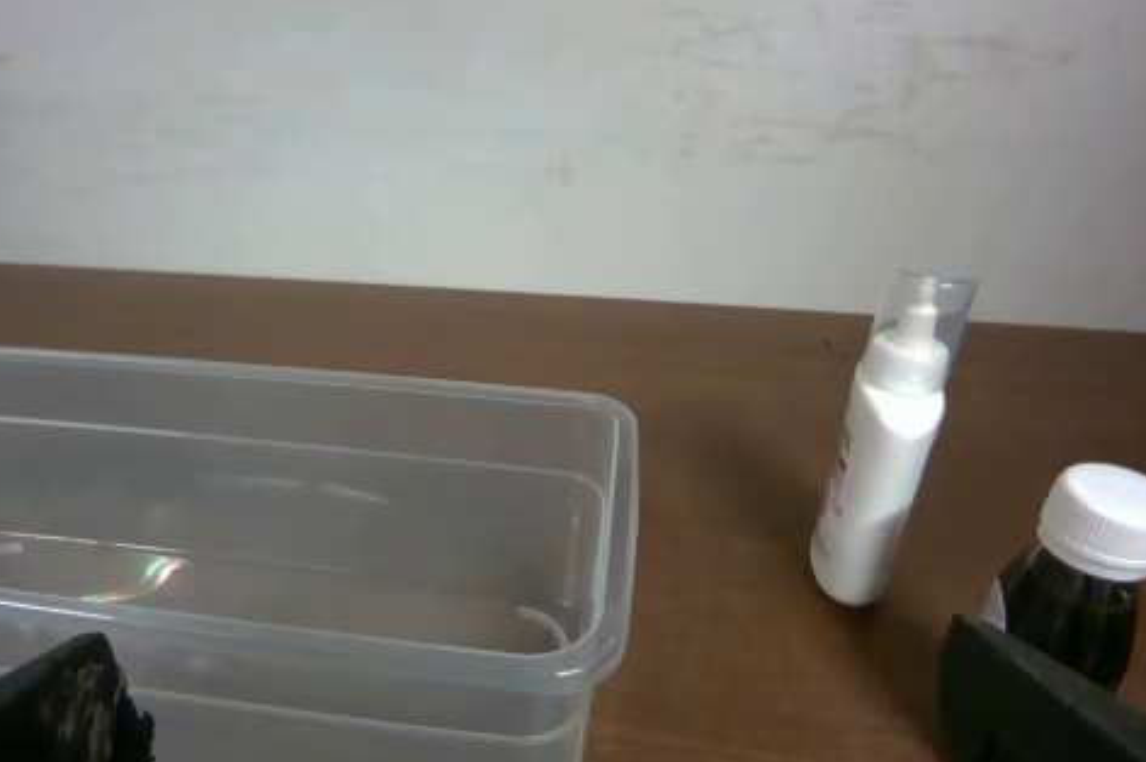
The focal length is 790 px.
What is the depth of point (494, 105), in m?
0.574
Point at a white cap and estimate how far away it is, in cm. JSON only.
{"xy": [1113, 515], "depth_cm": 21.4}
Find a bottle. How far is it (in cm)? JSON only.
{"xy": [897, 406], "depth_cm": 29.4}
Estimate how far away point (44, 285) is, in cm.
65.9
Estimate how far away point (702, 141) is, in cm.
56.2
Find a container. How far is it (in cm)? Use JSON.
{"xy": [336, 544], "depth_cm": 34.6}
